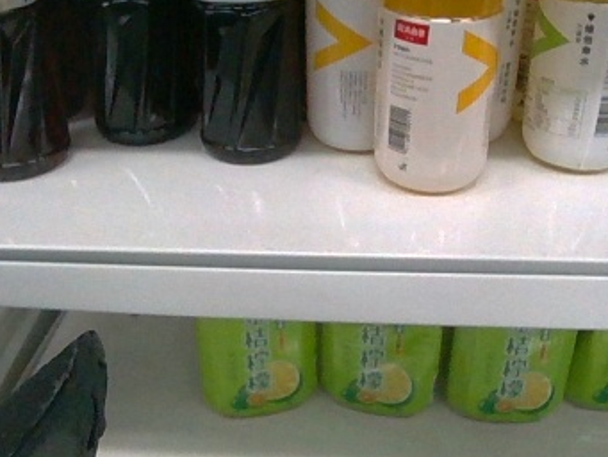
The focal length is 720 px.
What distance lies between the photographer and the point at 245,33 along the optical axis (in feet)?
1.266

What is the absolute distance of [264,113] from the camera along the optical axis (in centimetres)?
41.4

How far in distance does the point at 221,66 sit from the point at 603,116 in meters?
0.215

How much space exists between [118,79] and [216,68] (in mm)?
69

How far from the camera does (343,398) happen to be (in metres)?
0.594

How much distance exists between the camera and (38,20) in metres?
0.392

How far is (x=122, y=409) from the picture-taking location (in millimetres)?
608

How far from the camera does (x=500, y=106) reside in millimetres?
427

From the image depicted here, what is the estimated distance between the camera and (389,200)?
15.44 inches

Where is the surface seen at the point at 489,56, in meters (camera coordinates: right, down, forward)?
(0.094, -0.087, 0.353)

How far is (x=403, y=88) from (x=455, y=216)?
7.4 cm

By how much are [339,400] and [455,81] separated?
331mm

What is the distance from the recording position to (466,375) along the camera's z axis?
1.847 feet

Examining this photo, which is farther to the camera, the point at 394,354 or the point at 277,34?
the point at 394,354

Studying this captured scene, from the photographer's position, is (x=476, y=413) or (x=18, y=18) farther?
(x=476, y=413)

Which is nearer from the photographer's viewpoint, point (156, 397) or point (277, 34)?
point (277, 34)

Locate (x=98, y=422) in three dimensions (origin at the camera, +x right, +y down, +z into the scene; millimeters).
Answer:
(-28, 27, 100)
